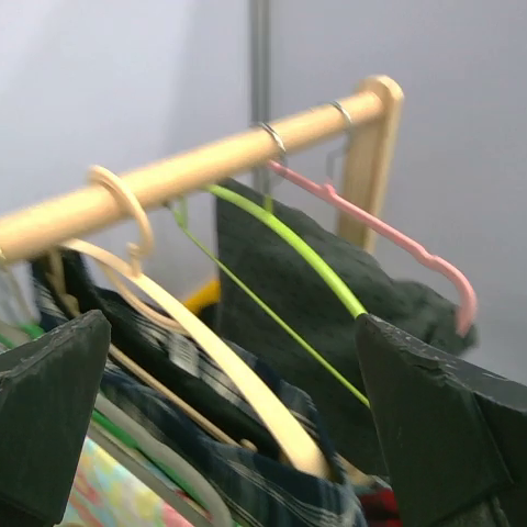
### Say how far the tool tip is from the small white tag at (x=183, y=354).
23.9 cm

